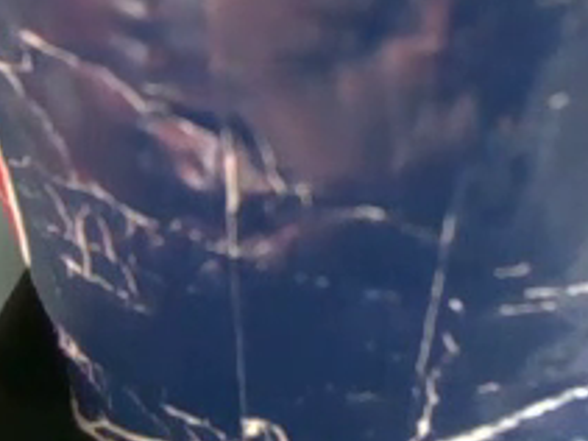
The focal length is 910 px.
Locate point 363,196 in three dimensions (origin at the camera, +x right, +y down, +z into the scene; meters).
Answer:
(0.004, -0.001, 0.050)

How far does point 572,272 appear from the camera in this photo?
0.170ft

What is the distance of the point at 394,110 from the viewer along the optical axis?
0.045 metres

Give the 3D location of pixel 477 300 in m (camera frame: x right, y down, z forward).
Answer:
(0.011, 0.005, 0.054)

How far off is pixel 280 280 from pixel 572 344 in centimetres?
1.8

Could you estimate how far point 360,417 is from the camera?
6.2cm

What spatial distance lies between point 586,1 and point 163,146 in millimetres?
24

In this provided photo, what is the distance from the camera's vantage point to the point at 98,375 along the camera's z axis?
70mm

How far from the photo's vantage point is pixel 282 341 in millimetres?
59

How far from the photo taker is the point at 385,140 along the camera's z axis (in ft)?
0.154

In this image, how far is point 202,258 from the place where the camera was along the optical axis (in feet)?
0.184

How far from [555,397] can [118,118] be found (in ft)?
0.109

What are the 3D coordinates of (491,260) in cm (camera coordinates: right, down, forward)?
(1.1, 0.2, 5.1)

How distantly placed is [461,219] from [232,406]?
0.024 m

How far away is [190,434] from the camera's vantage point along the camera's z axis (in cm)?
6.8

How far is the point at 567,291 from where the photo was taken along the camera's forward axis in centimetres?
5.3
